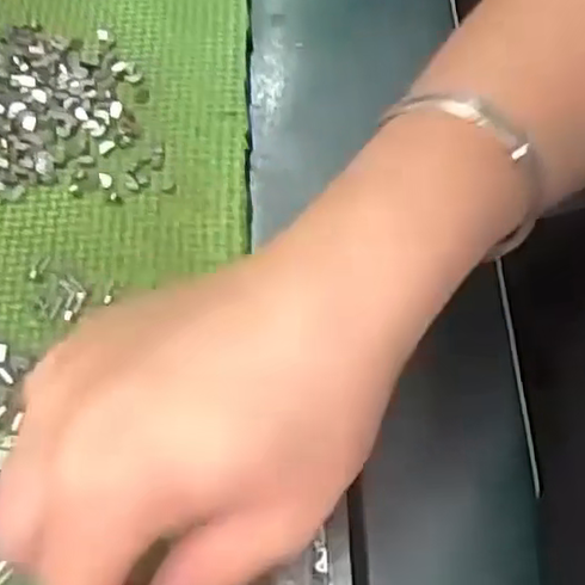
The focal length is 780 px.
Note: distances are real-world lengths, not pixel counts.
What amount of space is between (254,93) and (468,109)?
14.3 centimetres

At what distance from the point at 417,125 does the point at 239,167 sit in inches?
4.19

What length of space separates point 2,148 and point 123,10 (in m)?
0.085

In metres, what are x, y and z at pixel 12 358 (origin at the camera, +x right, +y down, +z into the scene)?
(-0.094, 0.022, 0.274)

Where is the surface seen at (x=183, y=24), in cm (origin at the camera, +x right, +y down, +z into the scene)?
(-4.7, -11.7, 34.3)

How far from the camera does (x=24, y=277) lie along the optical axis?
0.952 ft

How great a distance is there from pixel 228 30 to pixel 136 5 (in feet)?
0.144

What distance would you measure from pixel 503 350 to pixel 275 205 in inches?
4.26

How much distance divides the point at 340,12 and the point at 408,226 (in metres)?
0.200

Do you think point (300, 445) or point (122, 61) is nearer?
point (300, 445)

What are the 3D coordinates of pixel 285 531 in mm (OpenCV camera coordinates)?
(-1, 57, 187)

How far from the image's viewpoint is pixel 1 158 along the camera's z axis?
1.028 feet

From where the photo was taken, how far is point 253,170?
12.47 inches

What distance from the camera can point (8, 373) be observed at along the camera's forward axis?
0.889 ft

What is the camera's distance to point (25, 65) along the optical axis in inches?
13.03

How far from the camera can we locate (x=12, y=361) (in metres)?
0.274

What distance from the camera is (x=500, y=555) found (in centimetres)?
23.9

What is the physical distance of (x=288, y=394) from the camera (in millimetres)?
178

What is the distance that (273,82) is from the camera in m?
0.335
